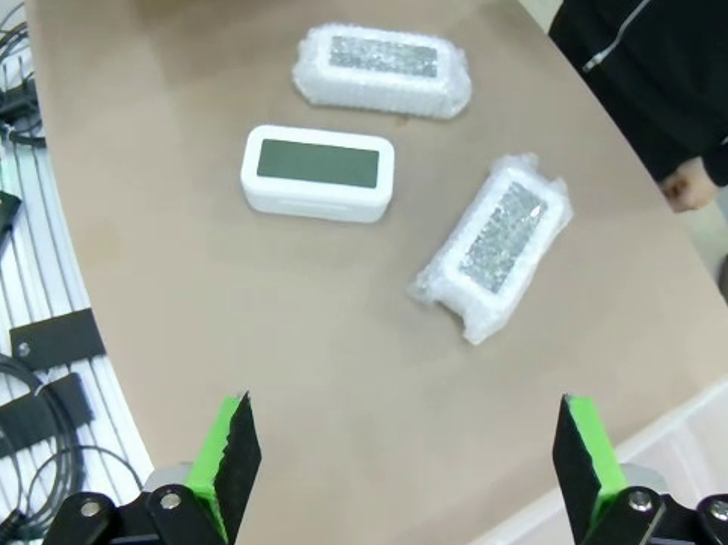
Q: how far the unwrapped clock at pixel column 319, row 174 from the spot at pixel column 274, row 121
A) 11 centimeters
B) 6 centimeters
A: A
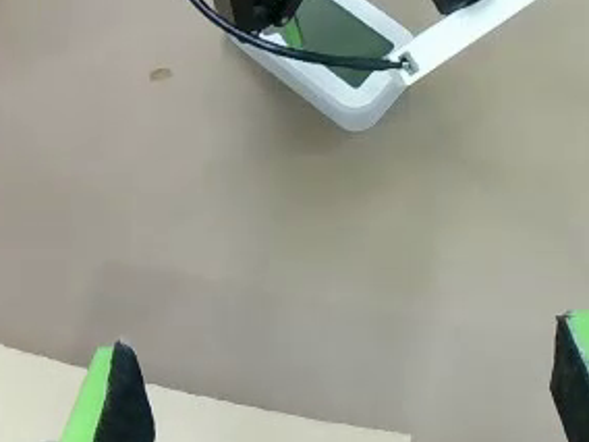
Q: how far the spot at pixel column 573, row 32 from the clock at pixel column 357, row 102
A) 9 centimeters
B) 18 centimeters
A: B
